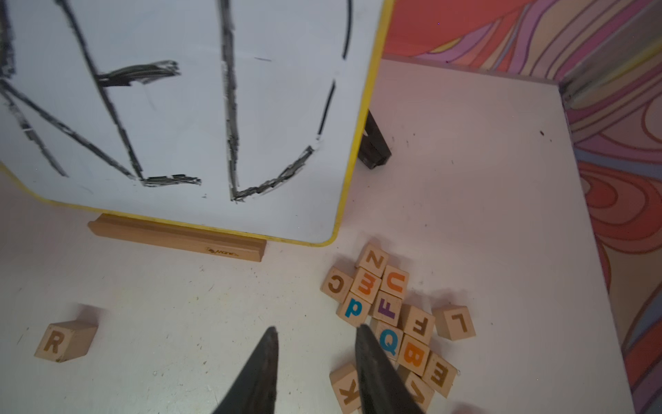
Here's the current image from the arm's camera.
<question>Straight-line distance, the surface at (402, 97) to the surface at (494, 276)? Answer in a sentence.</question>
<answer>The distance is about 30.3 cm.</answer>
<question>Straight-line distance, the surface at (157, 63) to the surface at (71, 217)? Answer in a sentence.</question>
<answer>The distance is about 28.3 cm.</answer>
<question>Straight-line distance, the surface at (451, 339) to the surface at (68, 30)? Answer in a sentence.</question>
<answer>The distance is about 42.2 cm.</answer>
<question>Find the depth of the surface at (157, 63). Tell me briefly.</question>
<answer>Approximately 16.3 cm.</answer>
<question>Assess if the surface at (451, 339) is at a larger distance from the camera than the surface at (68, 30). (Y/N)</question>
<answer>Y</answer>
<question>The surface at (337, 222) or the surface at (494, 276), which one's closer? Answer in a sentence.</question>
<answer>The surface at (337, 222) is nearer.</answer>
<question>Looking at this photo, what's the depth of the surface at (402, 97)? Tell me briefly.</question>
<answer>Looks like 41.4 cm.</answer>
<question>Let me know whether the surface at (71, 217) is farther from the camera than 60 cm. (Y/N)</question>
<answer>N</answer>
